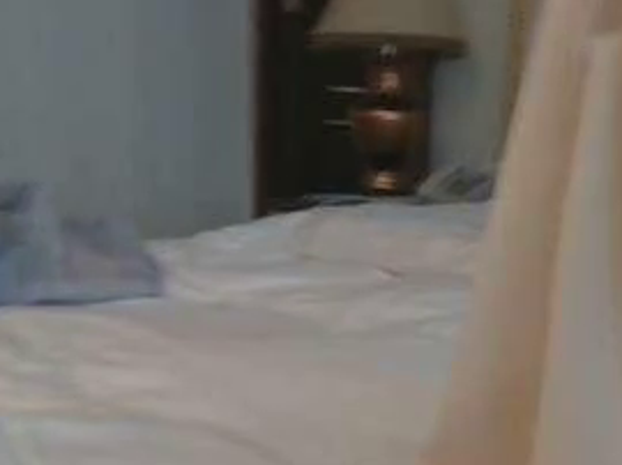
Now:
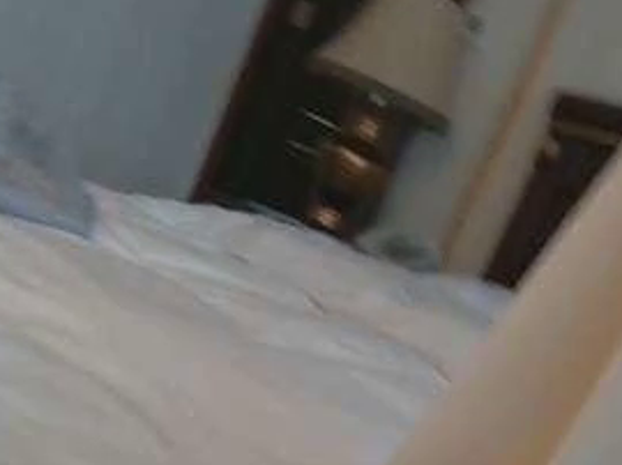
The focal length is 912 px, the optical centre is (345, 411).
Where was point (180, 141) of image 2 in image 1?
[227, 164]
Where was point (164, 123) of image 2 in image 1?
[206, 153]
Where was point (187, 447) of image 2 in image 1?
[292, 456]
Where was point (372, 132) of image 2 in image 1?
[394, 83]
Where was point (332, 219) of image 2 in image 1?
[389, 180]
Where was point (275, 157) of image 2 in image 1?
[317, 143]
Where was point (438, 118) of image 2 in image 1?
[453, 43]
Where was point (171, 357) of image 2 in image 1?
[258, 379]
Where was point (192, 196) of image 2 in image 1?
[254, 211]
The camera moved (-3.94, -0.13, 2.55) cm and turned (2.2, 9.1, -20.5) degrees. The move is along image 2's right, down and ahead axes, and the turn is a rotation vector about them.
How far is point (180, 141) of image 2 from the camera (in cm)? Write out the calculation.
Same point in image 1: (227, 164)
Lens distortion: small
Without the rotation = (227, 164) rotated by (-2.2, -9.1, 20.5) degrees = (171, 143)
Shift in x = 171 - 180 = -9 px, too small to triangulate
Estimated depth ≈ 362.1 cm
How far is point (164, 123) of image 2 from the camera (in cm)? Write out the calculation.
Same point in image 1: (206, 153)
Lens distortion: small
Without the rotation = (206, 153) rotated by (-2.2, -9.1, 20.5) degrees = (155, 124)
Shift in x = 155 - 164 = -9 px, too small to triangulate
Estimated depth ≈ 355.4 cm
